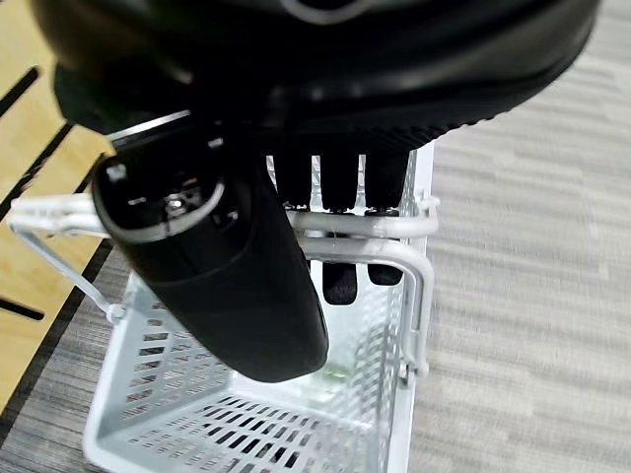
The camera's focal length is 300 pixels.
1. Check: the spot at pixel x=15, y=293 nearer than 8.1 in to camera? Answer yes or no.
No
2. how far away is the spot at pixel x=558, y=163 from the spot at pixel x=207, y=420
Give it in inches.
42.1 in
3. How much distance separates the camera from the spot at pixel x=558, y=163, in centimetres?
85.6 cm
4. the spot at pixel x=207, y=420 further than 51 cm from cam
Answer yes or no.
No
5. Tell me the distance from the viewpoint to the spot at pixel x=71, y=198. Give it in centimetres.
15.5 cm
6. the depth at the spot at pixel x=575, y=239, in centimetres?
73.1 cm
